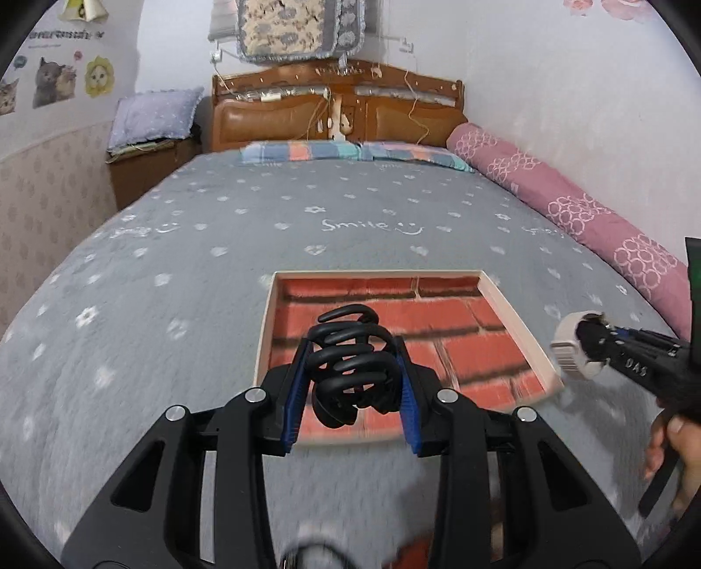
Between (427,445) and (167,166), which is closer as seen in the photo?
(427,445)

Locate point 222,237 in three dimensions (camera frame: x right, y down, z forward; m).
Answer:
(-0.270, -0.087, 0.525)

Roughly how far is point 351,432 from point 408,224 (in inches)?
20.35

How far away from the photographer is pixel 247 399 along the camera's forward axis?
0.233 ft

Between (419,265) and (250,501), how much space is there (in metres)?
0.468

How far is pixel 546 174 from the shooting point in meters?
0.929

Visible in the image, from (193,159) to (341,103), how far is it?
987 millimetres

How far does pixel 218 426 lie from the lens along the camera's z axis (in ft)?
0.205

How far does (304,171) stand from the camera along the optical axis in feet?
3.385

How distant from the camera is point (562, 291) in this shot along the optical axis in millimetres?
428

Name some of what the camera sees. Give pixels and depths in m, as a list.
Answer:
- shallow brick-patterned tray [517,320]: 0.320 m

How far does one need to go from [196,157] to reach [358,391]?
1719 mm

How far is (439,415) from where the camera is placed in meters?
0.070

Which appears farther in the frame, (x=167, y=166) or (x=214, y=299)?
(x=167, y=166)

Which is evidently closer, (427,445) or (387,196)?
(427,445)

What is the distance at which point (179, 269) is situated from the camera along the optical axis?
1.365ft

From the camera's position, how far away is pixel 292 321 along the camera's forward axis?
13.31 inches

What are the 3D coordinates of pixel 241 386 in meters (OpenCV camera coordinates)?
(-0.115, 0.113, 0.254)
